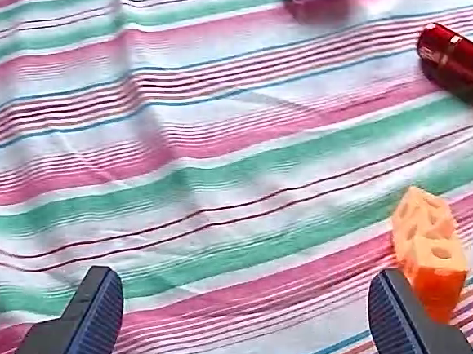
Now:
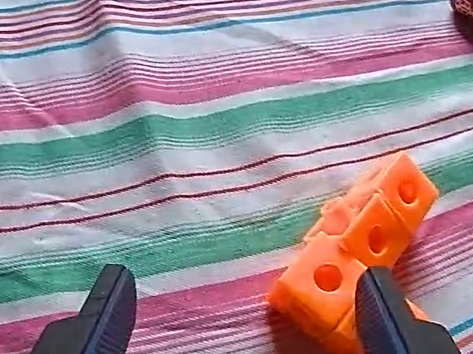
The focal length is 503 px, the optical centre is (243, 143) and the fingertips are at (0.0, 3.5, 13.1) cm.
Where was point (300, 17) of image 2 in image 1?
[294, 80]
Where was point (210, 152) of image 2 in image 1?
[233, 191]
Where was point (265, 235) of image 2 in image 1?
[277, 247]
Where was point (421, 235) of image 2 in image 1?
[397, 237]
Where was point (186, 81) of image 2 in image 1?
[210, 139]
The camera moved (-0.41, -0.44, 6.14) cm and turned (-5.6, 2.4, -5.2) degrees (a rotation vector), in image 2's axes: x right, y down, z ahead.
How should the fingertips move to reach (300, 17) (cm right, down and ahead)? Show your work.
Match in image 1: (294, 80)
Lens distortion: small
Corrected for the turn = (294, 80) rotated by (5.6, -2.4, 5.2) degrees = (281, 34)
Disparity in x = 281 - 300 = -19 px
Pixels from centre = 281 - 243 = 38 px
Depth = (focal length * move right - pixels from centre * move ahead) / disparity = (503 * (-0.41) - 38 * 6.14) / (-19) = (-206.23 - 233.32) / (-19) = -439.55 / (-19) = 23.1 cm
Right of the camera = (x - centre x) * depth / focal length = (300 - 243) * 23.1 / 503 = 2.6 cm
Down from the camera = (y - centre y) * depth / focal length = (17 - 143) * 23.1 / 503 = -5.8 cm
From the fingertips = (right, down, depth) - fingertips = (2.6, -5.8, 23.1) - (0.0, 3.5, 13.1) = (2.6, -9.3, 10.0) cm
Would the fingertips close on that exact spot? no
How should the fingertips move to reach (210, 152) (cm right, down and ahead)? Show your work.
Match in image 1: (233, 191)
Lens distortion: too large to triangulate
Depth ≈ 17.3 cm
Right of the camera = (x - centre x) * depth / focal length = (210 - 243) * 17.3 / 503 = -1.1 cm
Down from the camera = (y - centre y) * depth / focal length = (152 - 143) * 17.3 / 503 = 0.3 cm
From the fingertips = (right, down, depth) - fingertips = (-1.1, 0.3, 17.3) - (0.0, 3.5, 13.1) = (-1.1, -3.2, 4.2) cm
Would the fingertips close on that exact spot? no
